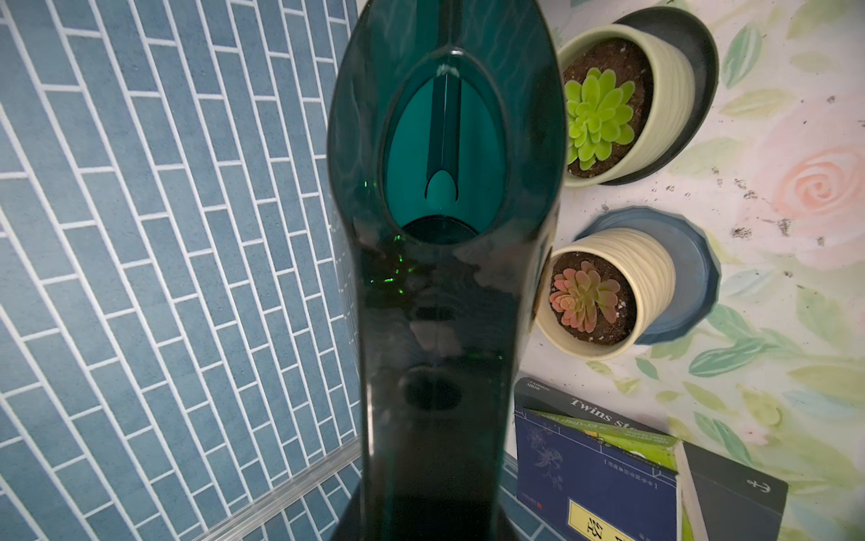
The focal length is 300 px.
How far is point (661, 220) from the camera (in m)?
0.283
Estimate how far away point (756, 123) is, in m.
0.233
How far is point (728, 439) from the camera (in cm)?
30.4
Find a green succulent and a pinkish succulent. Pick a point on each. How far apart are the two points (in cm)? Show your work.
Green succulent: at (599, 113), depth ≈ 23.1 cm
Pinkish succulent: at (584, 291), depth ≈ 28.9 cm
Difference across the image ≈ 12.9 cm
Depth difference = 28.9 − 23.1 = 5.8 cm
Distance = √(difference across the image² + depth difference²) = √(12.9² + 5.8²) = 14.1 cm
